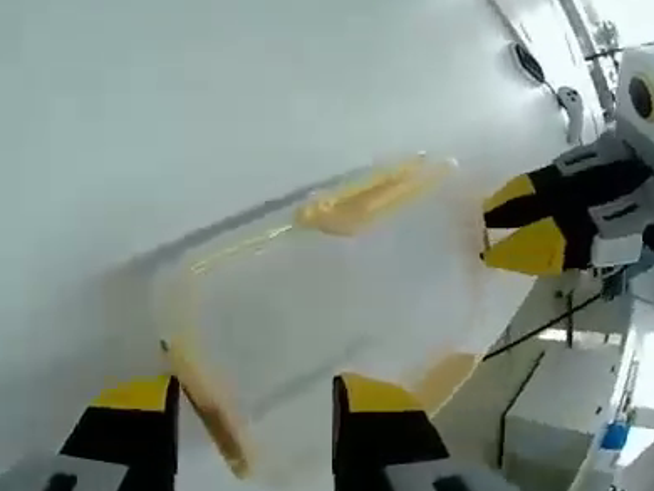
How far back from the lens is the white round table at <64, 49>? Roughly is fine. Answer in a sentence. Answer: The white round table at <64, 49> has a depth from the camera of 126 mm.
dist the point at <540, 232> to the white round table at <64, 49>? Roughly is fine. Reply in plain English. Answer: Straight-line distance, the point at <540, 232> to the white round table at <64, 49>: 261 mm.
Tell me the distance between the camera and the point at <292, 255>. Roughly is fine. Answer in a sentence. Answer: The picture puts the point at <292, 255> at a depth of 202 mm.
